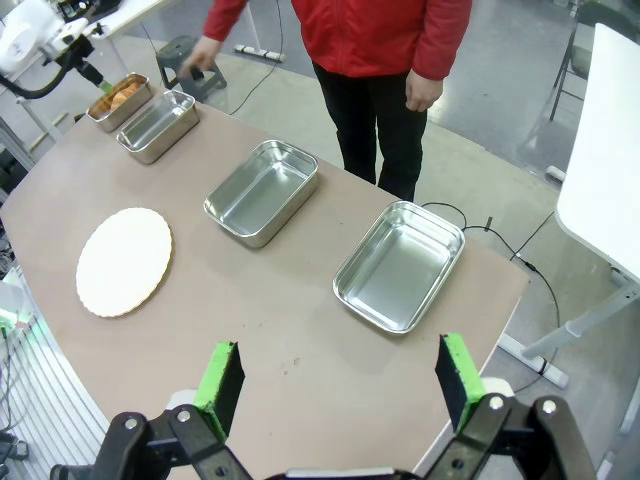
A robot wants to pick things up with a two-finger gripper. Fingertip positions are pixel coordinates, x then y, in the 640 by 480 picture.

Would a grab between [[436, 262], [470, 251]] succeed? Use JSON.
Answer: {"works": true}

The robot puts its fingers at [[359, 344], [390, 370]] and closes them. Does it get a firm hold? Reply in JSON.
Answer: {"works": false, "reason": "misses"}

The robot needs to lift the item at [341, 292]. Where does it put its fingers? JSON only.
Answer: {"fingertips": [[344, 246], [381, 258]]}

